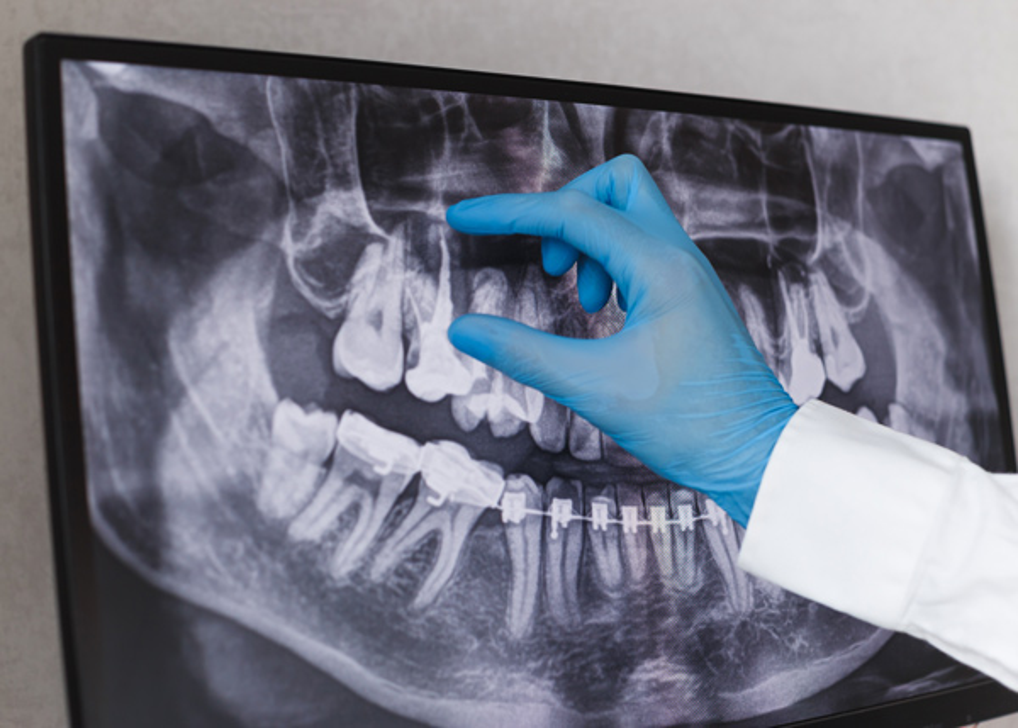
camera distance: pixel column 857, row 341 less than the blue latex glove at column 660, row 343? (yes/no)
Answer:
no
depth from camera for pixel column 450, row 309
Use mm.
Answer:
561
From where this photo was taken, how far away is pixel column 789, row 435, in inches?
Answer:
21.2
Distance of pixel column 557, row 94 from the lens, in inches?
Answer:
23.2
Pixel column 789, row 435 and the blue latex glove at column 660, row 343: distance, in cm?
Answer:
6.0
